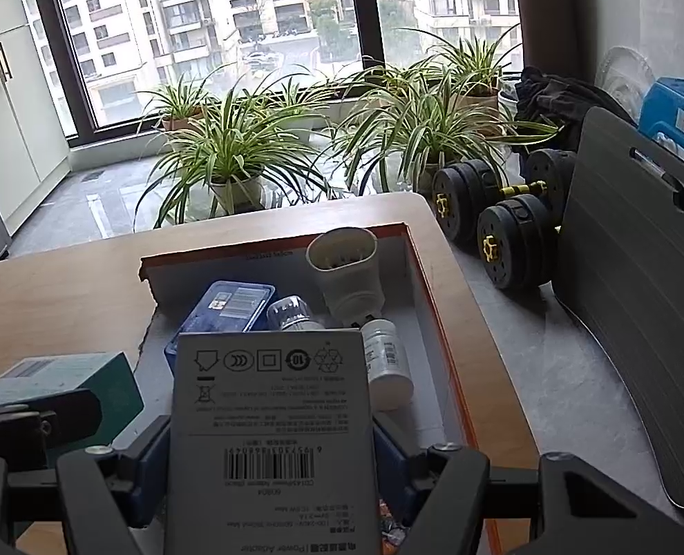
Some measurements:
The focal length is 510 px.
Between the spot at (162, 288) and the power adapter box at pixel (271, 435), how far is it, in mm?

around 339 millimeters

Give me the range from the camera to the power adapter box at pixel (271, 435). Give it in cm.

around 12 centimeters

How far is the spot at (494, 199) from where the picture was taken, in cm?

around 107 centimeters

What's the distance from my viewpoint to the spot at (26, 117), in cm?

around 155 centimeters

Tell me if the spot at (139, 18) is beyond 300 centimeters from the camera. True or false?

false

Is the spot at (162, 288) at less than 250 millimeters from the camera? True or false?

false

